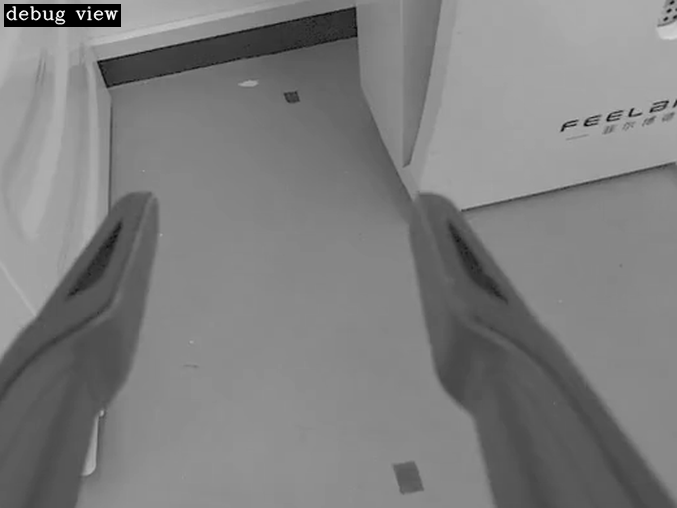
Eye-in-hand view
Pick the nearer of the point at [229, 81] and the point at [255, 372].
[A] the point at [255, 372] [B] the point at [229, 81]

A

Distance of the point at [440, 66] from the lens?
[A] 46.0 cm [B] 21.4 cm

A

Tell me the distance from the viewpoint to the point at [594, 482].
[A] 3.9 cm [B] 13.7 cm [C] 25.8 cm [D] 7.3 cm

D

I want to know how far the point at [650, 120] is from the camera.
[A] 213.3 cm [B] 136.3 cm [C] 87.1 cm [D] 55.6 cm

D

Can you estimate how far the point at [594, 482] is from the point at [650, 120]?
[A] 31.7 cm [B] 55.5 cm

B

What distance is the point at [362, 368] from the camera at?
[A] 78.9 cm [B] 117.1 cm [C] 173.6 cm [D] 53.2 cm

D

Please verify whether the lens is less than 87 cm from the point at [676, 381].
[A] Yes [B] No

A

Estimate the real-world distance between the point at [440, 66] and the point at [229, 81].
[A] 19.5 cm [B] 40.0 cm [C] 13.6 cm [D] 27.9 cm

B

